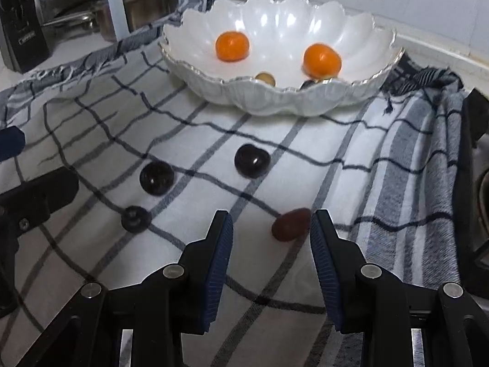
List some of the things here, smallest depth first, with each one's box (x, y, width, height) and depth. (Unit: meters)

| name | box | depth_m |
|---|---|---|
| dark cherry | [121, 206, 31, 28] | 0.183 |
| dark cherry | [271, 208, 40, 34] | 0.184 |
| dark cherry | [139, 161, 36, 35] | 0.204 |
| dark cherry | [234, 144, 37, 34] | 0.220 |

